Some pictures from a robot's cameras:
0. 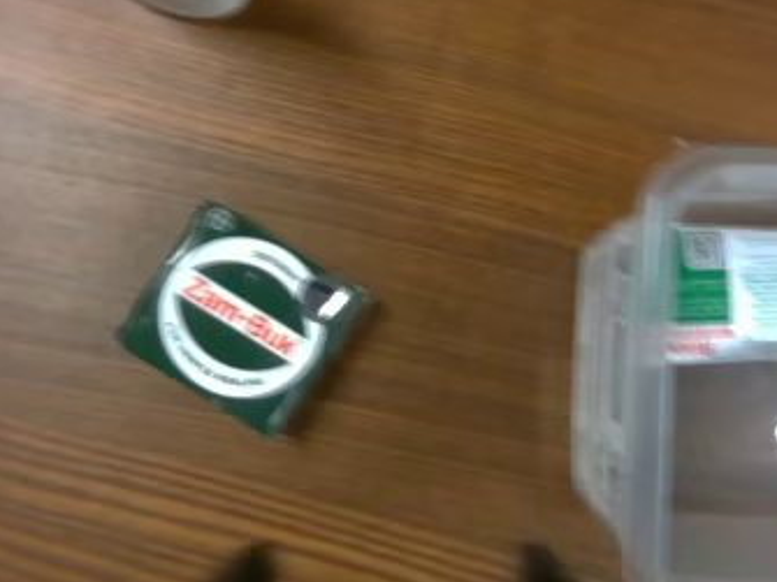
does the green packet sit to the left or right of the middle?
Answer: left
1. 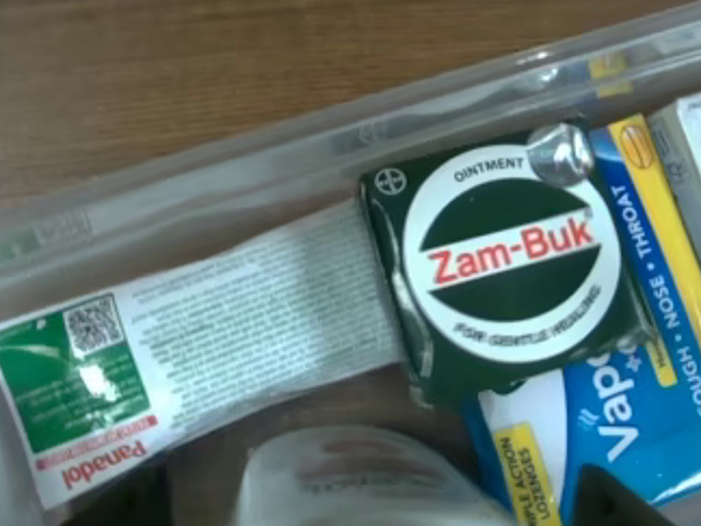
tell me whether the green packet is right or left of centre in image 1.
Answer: right
